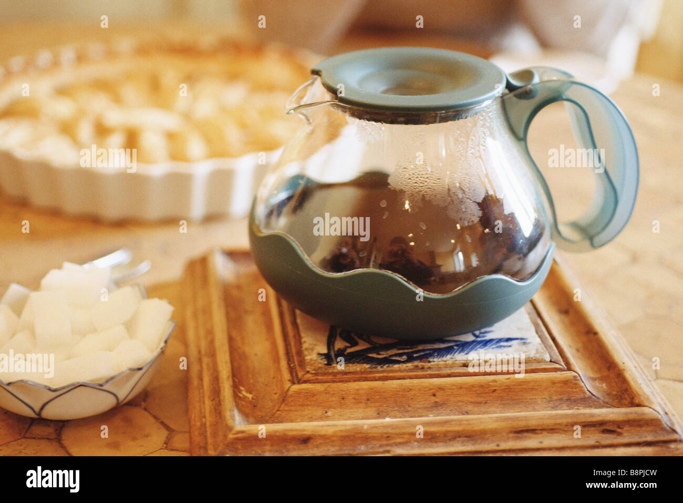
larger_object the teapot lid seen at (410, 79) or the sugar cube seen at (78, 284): the teapot lid
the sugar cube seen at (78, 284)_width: 2.1 cm
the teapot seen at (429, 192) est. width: 20.0 cm
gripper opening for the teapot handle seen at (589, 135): 5.5 cm
